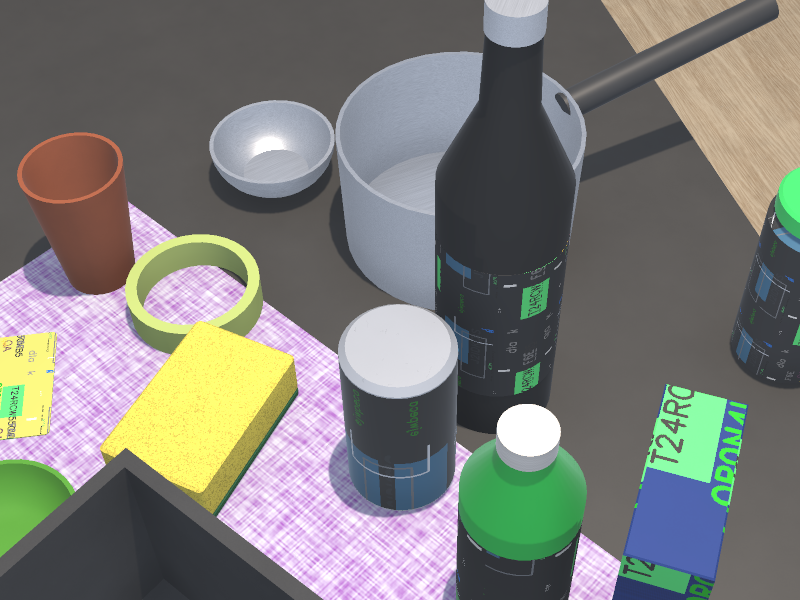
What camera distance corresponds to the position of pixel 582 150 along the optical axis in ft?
2.61

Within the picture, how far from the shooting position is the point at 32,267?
0.86 m

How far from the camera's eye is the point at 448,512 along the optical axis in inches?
28.51

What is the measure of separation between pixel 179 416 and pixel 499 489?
237 mm

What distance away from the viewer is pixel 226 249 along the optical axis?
84.2 centimetres

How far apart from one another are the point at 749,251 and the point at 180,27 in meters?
0.53

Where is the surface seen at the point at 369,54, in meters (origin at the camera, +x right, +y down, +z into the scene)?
(-0.026, -0.209, 1.023)

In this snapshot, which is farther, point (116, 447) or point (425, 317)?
point (116, 447)

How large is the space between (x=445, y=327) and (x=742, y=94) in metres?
1.56

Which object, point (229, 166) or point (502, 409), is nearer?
point (502, 409)

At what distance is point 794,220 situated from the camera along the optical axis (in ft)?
2.25

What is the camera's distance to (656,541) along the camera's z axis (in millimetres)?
489

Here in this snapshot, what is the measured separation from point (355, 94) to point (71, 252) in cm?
22.3

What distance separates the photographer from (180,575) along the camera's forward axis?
666 mm

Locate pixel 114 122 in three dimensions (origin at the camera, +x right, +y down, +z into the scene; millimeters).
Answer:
(-231, -144, 971)

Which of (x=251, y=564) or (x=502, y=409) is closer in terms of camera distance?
(x=251, y=564)

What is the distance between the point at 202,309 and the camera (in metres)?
0.83
